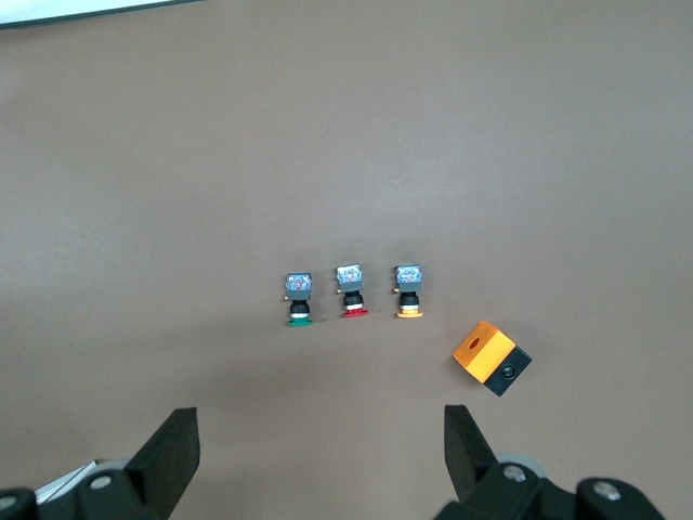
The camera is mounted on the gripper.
Say how far the spot at (436, 56) is from the spot at (88, 324). Measure in centimeters. Leave out the unit. 67.7
Please give distance of the spot at (613, 153) from the spot at (376, 353). Measure in centimeters. Leave out the unit. 47.6
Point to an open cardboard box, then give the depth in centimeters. Open cardboard box not found
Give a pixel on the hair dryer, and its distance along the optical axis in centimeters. No hair dryer visible
How far is the orange box from where the picture was taken in centimeters? Leave out the unit. 57.9
